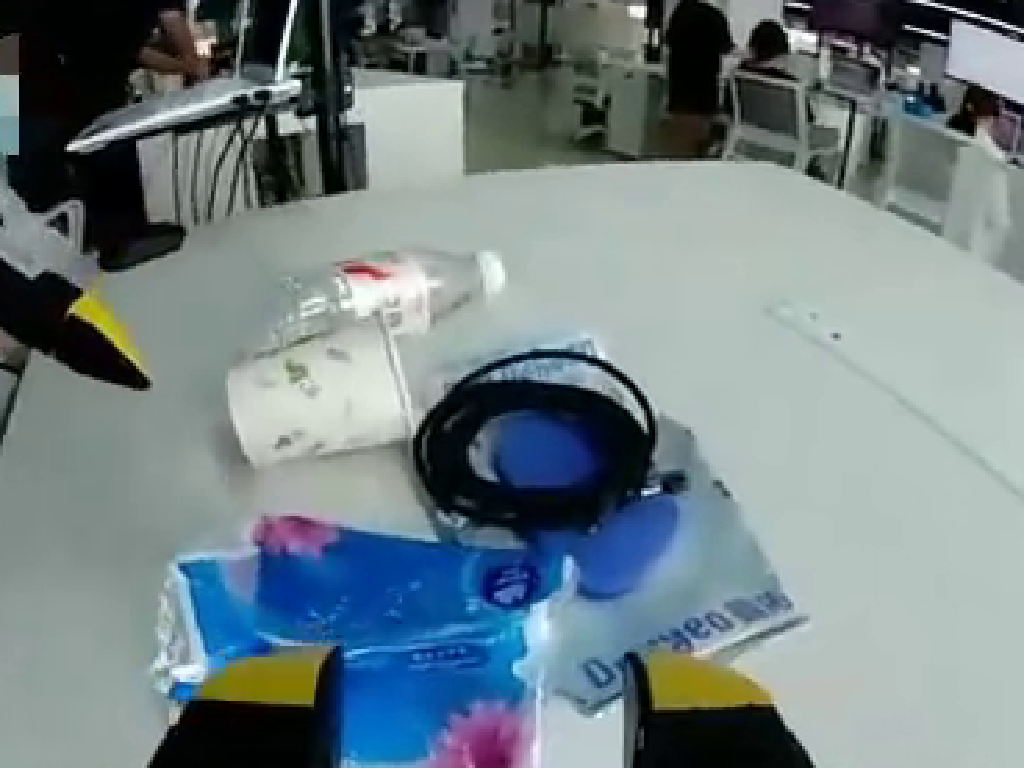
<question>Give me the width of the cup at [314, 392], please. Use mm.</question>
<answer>53 mm.</answer>
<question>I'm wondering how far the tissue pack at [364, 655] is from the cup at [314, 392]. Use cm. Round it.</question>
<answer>13 cm.</answer>
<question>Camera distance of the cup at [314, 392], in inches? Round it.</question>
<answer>10 in.</answer>
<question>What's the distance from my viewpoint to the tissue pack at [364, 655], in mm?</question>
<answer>167 mm.</answer>
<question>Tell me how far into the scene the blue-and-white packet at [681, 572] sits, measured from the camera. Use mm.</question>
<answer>225 mm.</answer>
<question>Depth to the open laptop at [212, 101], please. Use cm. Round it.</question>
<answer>51 cm.</answer>
